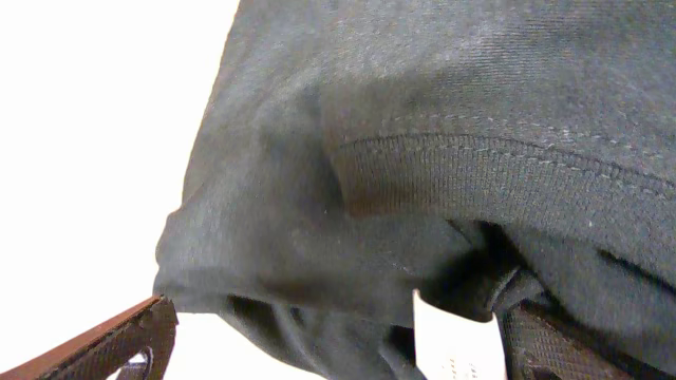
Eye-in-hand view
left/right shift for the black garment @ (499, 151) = right: 1.2 in
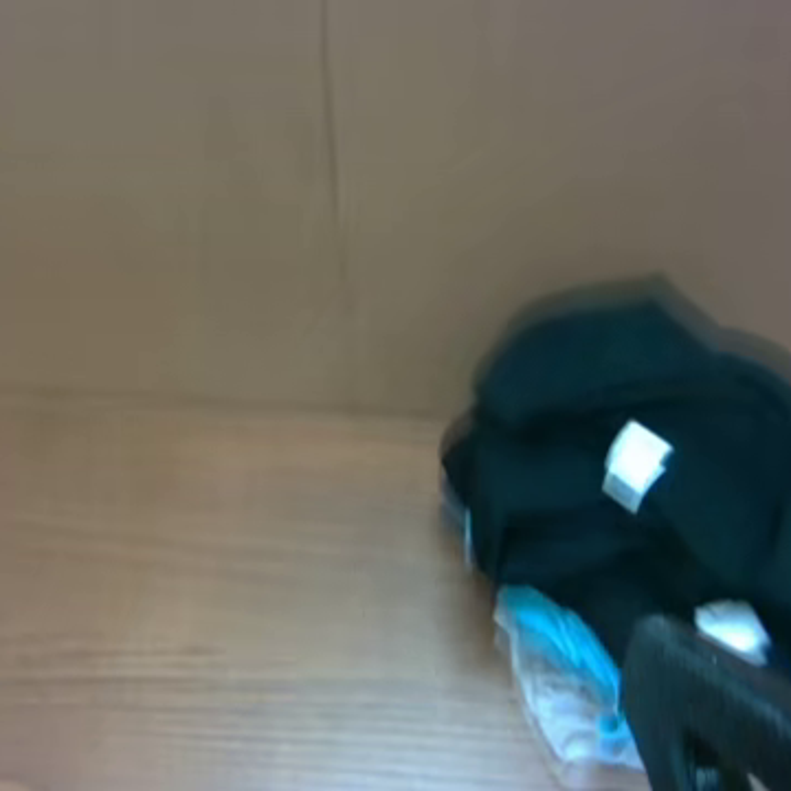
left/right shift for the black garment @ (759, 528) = right: 10.3 in
